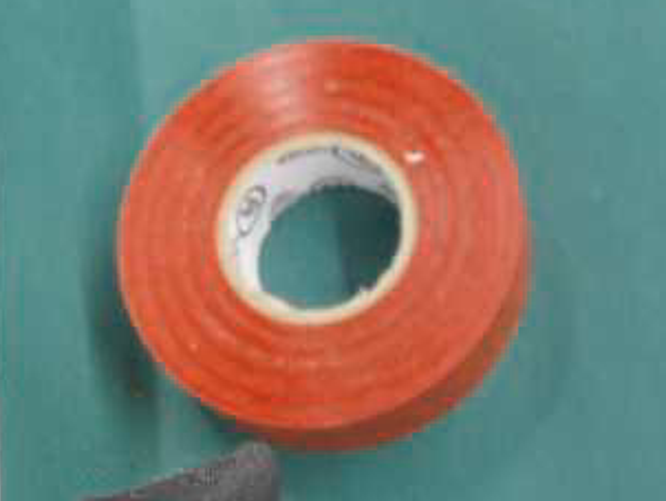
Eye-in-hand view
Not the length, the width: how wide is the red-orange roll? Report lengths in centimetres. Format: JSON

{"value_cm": 7.4}

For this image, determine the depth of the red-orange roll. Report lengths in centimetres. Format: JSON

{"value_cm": 25.7}

